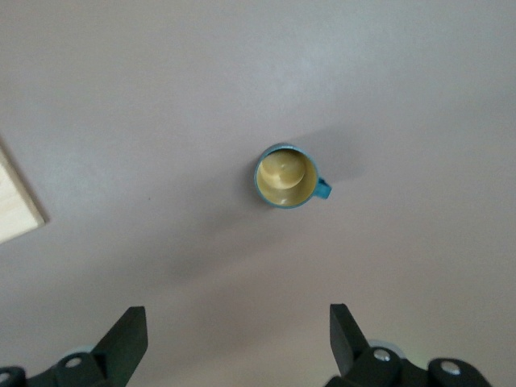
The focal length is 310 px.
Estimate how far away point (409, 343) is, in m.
0.58
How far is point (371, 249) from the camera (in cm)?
53.3
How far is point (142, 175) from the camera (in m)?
0.51
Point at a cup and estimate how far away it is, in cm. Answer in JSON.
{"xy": [287, 179], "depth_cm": 50.2}
